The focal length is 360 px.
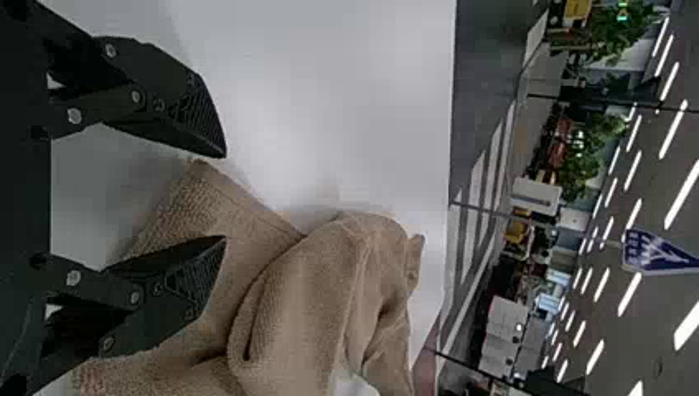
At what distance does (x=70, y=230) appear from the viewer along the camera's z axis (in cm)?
16.8

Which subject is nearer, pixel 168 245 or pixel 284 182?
pixel 168 245

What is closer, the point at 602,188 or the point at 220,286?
the point at 220,286

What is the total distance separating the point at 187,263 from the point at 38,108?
0.315 ft

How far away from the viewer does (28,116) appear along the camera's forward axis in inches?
3.79

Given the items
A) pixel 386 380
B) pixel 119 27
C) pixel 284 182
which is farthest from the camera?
pixel 386 380

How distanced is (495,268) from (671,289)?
348.6 cm

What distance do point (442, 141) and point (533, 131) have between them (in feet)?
25.797

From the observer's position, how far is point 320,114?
0.298m

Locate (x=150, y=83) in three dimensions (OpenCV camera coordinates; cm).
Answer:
(-8.3, -4.7, 14.8)

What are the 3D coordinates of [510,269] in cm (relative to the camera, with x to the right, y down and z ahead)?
(378.6, 172.9, 839.3)

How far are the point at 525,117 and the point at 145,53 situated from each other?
7.538m

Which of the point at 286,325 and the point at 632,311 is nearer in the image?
the point at 286,325

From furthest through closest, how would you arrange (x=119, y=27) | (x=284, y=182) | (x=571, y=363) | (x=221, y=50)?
1. (x=571, y=363)
2. (x=284, y=182)
3. (x=221, y=50)
4. (x=119, y=27)

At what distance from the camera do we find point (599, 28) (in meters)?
7.069

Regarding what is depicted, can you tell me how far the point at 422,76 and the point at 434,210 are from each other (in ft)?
0.845

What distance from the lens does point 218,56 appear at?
208 millimetres

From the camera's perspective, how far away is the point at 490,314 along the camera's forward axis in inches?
295.82

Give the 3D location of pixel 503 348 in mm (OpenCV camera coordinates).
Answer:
(3119, 3091, 7191)

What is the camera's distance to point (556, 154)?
819.8 centimetres

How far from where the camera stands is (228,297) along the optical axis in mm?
252

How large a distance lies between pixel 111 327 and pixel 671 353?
21.100 feet

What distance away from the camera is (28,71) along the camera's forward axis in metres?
0.099
